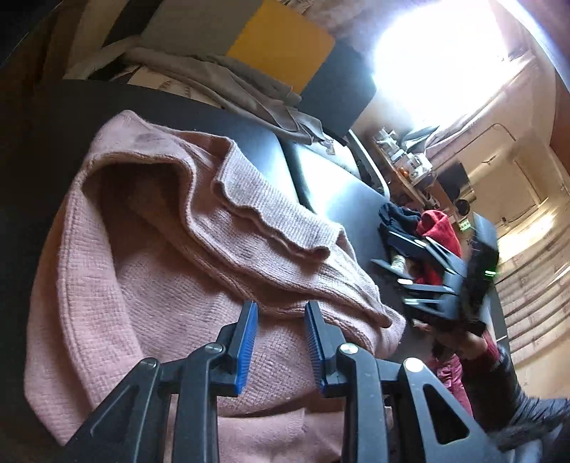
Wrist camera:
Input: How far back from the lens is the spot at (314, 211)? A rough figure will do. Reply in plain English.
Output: From the viewpoint of this photo, the spot at (314, 211) is 37 cm away.
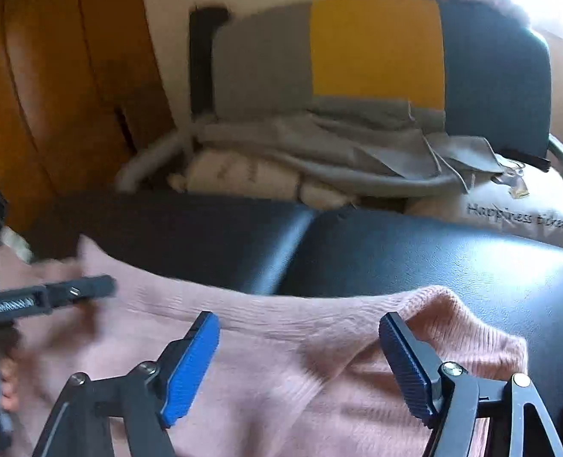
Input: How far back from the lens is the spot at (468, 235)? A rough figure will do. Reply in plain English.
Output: From the viewpoint of this photo, the spot at (468, 235) is 23 cm away.
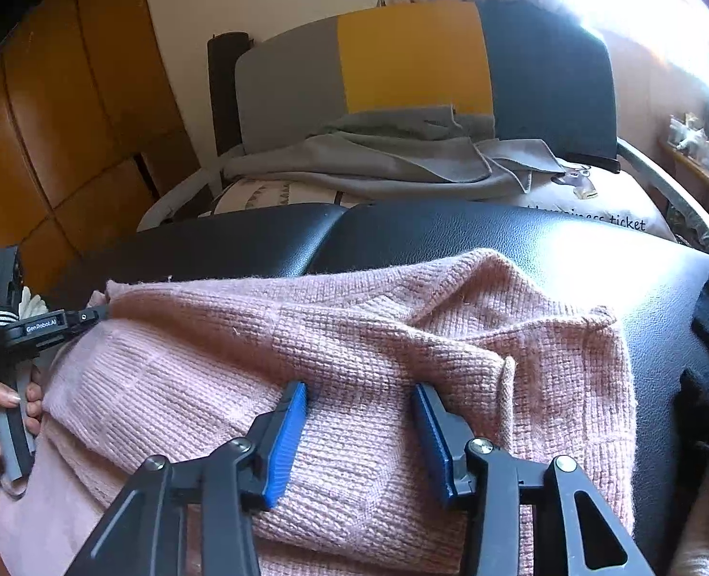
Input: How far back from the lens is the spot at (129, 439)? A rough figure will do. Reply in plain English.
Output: From the viewpoint of this photo, the spot at (129, 439) is 9 cm away.
